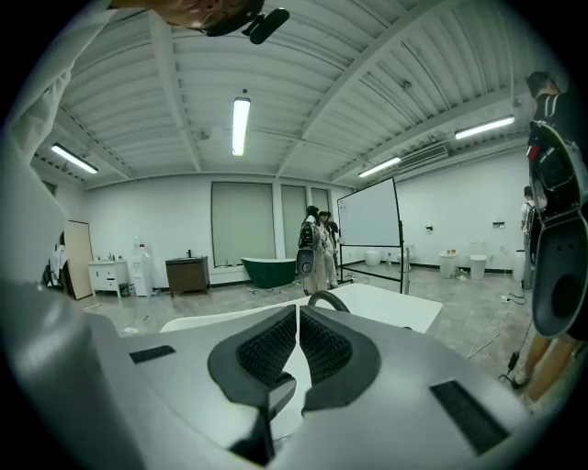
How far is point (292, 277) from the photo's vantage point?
3.81m

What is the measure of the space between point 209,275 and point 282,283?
230.6 centimetres

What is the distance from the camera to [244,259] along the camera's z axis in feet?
12.68

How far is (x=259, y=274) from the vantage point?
3627mm

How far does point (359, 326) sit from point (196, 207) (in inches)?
195.63

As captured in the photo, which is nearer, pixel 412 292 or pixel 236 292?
pixel 412 292

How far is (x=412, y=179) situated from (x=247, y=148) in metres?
5.51

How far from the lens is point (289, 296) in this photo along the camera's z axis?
122.74 inches

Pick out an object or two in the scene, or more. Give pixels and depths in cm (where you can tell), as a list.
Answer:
- green tub [269, 271]: 357.1 cm
- faucet [330, 298]

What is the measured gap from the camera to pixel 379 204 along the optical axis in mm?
2254

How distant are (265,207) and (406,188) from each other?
5182 millimetres

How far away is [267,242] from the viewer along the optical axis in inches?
185.35

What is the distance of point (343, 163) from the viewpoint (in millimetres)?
4343

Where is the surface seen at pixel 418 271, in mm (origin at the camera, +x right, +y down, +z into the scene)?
(3837, 1153, 3397)

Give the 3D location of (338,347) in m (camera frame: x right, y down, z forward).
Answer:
(0.023, 0.061, 0.060)

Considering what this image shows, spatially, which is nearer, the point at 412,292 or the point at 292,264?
the point at 412,292

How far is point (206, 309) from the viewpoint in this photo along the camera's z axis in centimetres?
238.7
